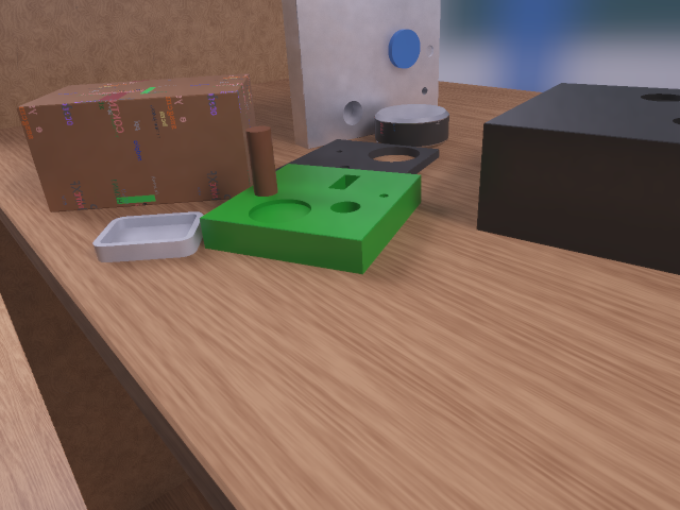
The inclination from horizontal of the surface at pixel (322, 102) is 90 degrees.
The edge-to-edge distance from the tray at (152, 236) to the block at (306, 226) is 0.2 inches.
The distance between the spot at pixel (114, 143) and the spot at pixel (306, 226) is 8.3 inches.
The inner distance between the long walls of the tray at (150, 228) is 1.8 inches.
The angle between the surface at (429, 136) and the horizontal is 90 degrees.
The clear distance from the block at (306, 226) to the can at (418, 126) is 5.6 inches.
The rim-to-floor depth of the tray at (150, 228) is 0.3 inches.
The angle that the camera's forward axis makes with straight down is 63 degrees.
